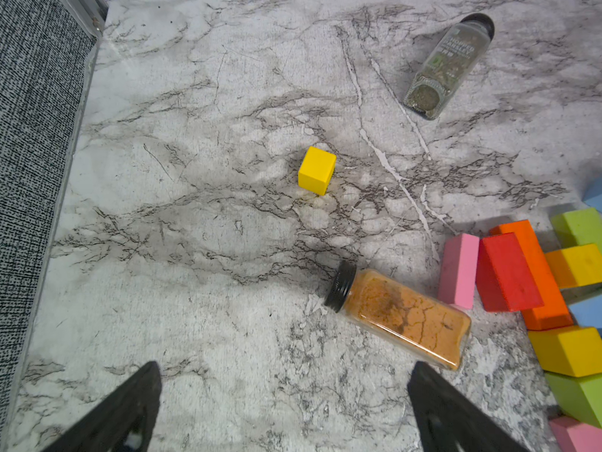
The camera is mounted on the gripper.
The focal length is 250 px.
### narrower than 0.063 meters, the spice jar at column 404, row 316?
yes

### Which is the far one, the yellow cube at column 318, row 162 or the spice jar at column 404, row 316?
the yellow cube

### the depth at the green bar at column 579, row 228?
about 0.225 meters

